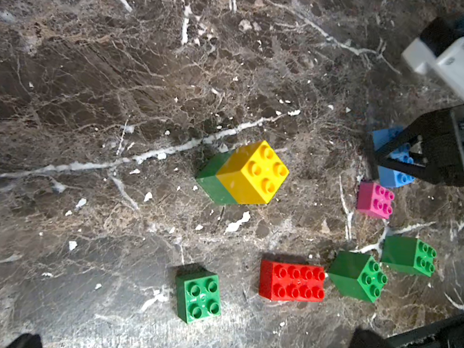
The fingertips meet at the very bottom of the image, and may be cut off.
tool tip to the green end brick at column 357, row 276, distance please

275 mm

How much space is there between your fingertips and the pink brick at column 373, row 198?

337 mm

Along the gripper's pointing direction, how far is the fingertip plane from the yellow brick at column 251, row 175?

132 mm

What lateral offset separates the yellow brick at column 251, row 175 from the gripper's fingertips?

Right 42 mm

